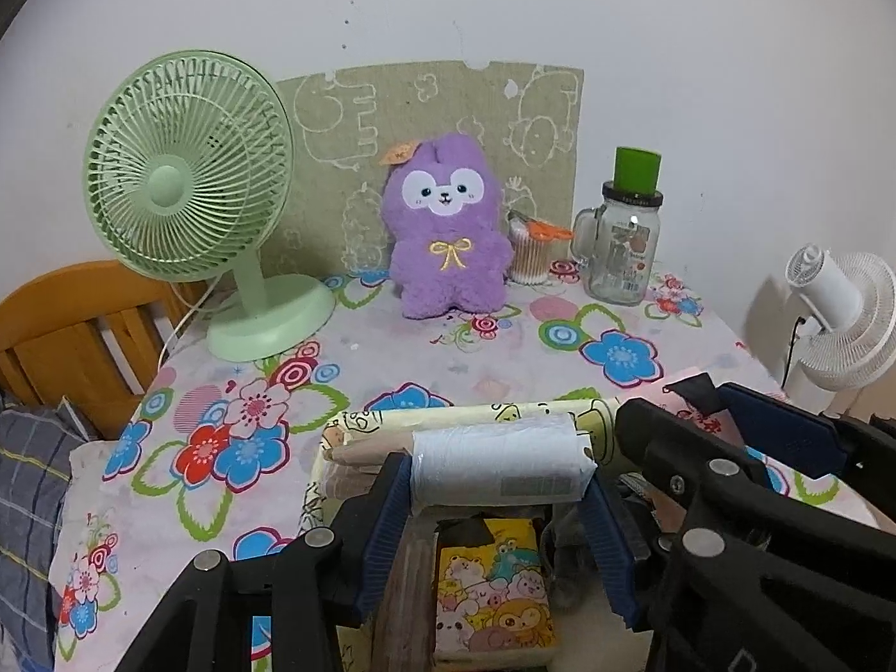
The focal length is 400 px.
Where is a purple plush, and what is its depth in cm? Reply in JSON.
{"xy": [444, 235], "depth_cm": 39.3}
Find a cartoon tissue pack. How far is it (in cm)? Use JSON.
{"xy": [494, 600], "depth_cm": 14.2}
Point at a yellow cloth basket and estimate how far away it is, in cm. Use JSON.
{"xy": [383, 419], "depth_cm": 18.0}
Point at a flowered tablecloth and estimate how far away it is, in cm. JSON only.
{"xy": [423, 363], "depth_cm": 36.9}
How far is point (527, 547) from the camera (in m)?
0.166
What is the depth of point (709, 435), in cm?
8.5
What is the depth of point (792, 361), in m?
0.582
